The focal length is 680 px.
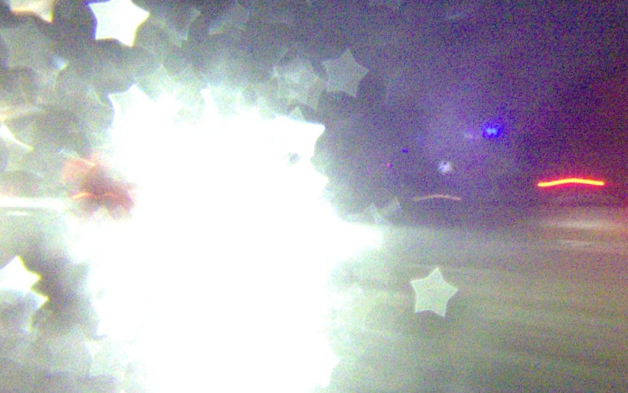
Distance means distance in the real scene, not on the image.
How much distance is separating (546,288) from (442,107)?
209 feet

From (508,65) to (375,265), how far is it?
71.4 meters

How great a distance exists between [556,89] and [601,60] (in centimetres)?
1049

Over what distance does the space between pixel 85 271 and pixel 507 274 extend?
693 cm

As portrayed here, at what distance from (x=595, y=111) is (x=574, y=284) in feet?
161

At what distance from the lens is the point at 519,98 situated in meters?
50.5

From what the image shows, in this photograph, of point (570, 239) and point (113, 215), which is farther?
point (113, 215)

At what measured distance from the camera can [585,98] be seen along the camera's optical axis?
5418 cm

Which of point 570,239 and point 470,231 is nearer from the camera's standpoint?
point 570,239

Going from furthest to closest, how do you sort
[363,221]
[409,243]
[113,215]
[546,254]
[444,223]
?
1. [363,221]
2. [444,223]
3. [409,243]
4. [113,215]
5. [546,254]

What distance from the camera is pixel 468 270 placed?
34.7ft

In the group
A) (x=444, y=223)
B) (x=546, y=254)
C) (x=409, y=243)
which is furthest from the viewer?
(x=444, y=223)

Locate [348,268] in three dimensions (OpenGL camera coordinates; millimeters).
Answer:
(582, -1131, -11091)

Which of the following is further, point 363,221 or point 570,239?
point 363,221

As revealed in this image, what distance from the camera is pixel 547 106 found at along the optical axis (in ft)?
198

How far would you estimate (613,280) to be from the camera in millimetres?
9318

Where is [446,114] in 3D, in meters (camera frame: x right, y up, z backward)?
(14.67, 8.79, -73.51)

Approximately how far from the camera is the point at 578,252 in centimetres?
1080

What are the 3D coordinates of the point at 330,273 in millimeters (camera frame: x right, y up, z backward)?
(281, -1169, -10666)

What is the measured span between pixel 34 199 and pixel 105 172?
48.5m

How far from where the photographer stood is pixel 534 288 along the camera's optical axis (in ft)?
36.4

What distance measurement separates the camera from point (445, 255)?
12.8m

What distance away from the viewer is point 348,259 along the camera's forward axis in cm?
1234
